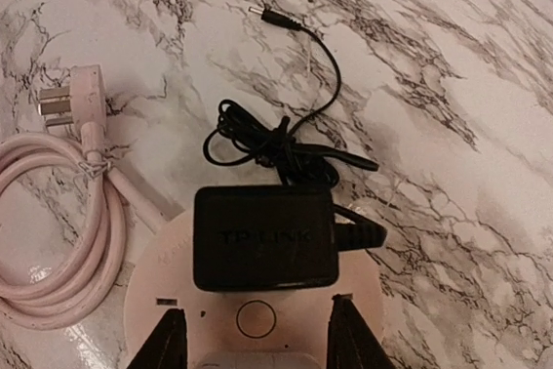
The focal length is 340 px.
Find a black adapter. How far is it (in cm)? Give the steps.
Position in the image: (263, 238)
Edge pixels: (288, 187), (290, 288)
Span in the image = √((290 - 288)² + (288 - 187)²) = 101 px
Real span ≈ 2.6 cm
Distance from the camera = focal length × real span / span in the image = 340 × 2.6 / 101 = 8.8 cm
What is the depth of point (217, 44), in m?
0.204
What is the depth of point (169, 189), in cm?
16.3
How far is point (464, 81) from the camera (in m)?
0.199
